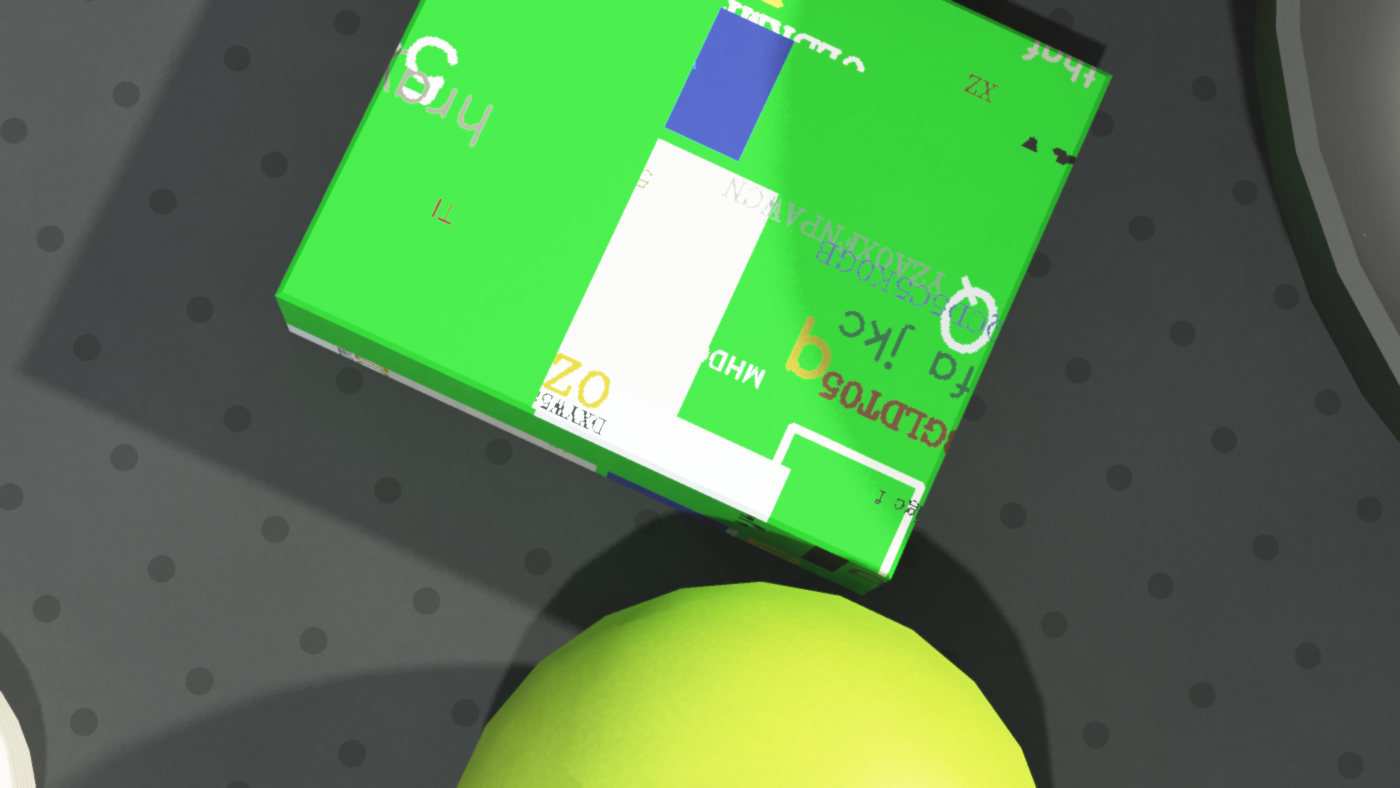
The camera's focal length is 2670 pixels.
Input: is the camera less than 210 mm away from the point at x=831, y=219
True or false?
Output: false
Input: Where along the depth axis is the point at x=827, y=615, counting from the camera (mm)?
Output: 335 mm
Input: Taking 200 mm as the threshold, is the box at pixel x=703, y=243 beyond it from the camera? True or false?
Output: true
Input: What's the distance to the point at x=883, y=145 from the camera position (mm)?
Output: 371 mm
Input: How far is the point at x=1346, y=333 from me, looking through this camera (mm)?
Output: 336 mm
